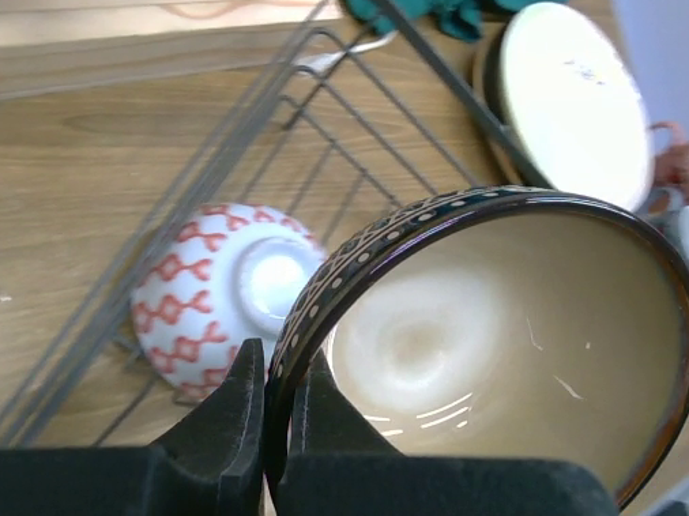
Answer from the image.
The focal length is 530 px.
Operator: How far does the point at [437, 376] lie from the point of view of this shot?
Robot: 17.0 centimeters.
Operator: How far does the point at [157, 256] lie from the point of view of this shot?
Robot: 26.5 centimeters.
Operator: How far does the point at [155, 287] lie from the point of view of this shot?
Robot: 25.5 centimeters.
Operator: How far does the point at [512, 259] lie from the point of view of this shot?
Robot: 15.2 centimeters.
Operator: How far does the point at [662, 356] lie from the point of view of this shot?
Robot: 14.3 centimeters.
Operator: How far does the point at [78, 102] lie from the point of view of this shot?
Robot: 29.9 centimeters.
